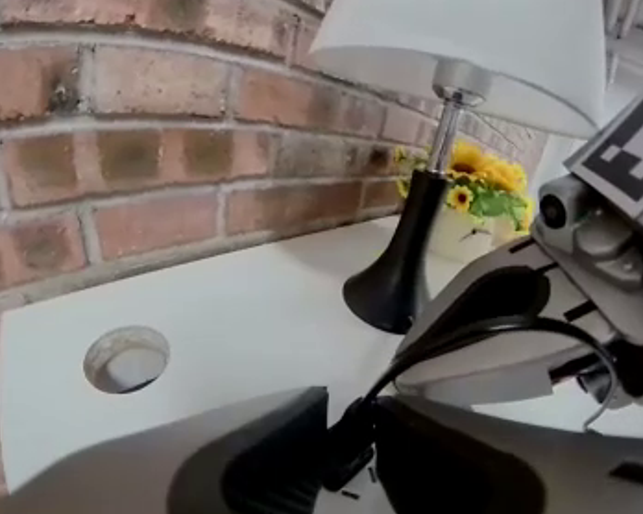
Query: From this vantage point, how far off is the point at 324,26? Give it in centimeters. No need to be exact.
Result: 13cm
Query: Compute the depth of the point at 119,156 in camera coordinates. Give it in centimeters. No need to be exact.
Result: 18cm
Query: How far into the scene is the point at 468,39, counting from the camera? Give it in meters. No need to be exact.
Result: 0.09m
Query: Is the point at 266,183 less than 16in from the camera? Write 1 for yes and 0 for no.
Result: 1
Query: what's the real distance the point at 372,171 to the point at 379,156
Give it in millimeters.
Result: 27mm
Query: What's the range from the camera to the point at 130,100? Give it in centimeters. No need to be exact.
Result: 17cm
